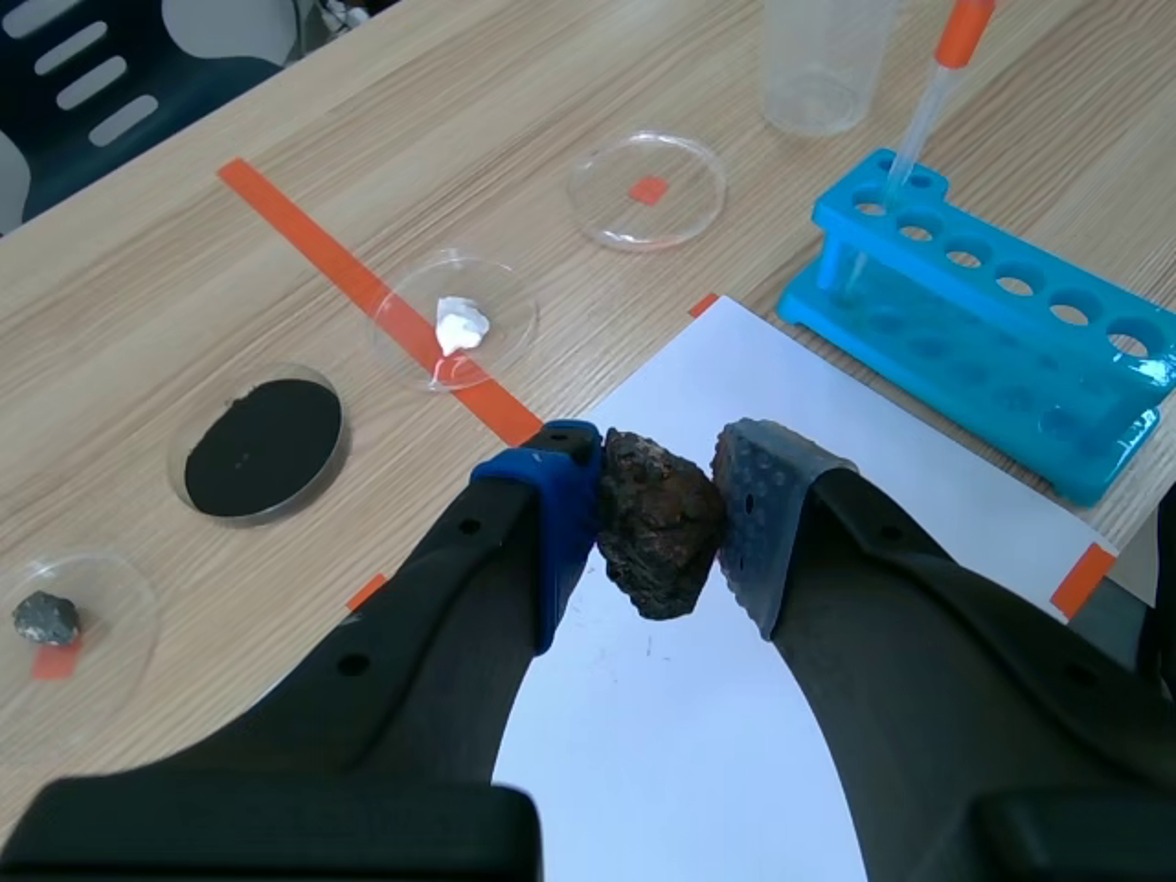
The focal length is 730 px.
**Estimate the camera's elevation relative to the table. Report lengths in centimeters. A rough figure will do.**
29

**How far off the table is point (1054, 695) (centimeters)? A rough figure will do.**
21

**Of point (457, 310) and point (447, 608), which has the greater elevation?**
point (447, 608)

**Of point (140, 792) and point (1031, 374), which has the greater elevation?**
point (140, 792)

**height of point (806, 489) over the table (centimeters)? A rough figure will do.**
19

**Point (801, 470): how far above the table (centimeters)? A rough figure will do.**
19

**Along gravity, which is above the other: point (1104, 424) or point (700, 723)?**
point (1104, 424)

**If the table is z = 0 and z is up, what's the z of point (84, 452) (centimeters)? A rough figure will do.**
0

